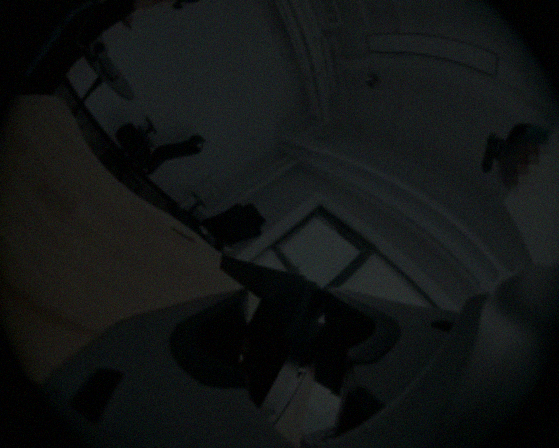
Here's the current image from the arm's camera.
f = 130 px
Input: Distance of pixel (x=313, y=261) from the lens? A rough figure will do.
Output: About 5 feet from the camera.
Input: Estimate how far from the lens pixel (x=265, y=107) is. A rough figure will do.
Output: Roughly 5 feet from the viewpoint.
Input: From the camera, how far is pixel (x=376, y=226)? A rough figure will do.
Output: About 4 feet.
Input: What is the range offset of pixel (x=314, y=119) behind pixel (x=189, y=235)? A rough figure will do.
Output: About 5 feet further away.
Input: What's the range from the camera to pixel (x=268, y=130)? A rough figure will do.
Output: Estimated at 6 feet.
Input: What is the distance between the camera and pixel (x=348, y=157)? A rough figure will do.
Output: Maybe 4 feet.
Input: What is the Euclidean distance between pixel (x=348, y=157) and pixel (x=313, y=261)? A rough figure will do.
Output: That's roughly 4 feet.
